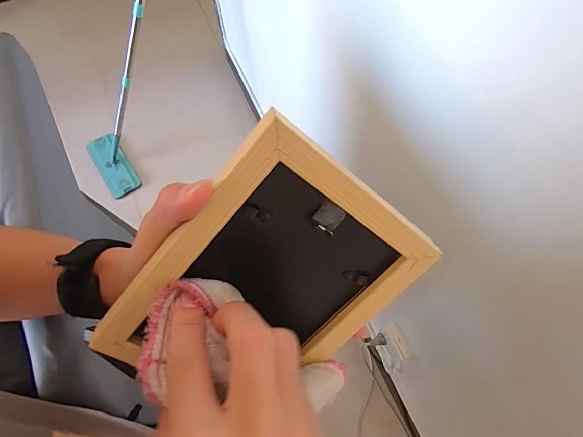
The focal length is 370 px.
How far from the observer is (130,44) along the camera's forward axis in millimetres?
1164

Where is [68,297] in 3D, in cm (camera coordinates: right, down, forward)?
(-14.9, 5.3, 24.8)

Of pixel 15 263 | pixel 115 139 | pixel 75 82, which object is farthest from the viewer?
pixel 75 82

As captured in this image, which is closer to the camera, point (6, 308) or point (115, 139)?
point (6, 308)

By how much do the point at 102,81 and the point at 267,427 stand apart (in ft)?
7.227

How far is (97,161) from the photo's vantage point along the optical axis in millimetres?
1549

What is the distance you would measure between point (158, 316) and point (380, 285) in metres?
0.117

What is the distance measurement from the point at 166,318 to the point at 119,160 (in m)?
1.534

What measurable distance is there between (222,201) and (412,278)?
11.1 centimetres

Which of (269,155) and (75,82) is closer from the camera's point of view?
(269,155)

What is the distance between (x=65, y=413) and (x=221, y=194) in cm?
20.9

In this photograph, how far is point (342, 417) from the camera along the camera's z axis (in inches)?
46.78

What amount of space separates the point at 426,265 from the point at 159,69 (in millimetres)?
2060

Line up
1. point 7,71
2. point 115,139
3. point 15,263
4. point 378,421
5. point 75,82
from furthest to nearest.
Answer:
point 75,82
point 115,139
point 378,421
point 7,71
point 15,263

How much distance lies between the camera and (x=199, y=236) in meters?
0.178

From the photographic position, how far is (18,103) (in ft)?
1.392

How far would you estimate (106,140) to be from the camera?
153.9cm

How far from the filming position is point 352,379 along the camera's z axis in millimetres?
1224

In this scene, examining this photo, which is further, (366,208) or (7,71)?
(7,71)

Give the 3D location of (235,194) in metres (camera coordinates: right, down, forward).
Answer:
(-0.026, -0.011, 0.168)

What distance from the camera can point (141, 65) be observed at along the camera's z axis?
194.6 cm

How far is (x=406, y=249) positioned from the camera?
0.195 meters

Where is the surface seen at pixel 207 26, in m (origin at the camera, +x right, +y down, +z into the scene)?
(-0.419, -0.953, 1.837)
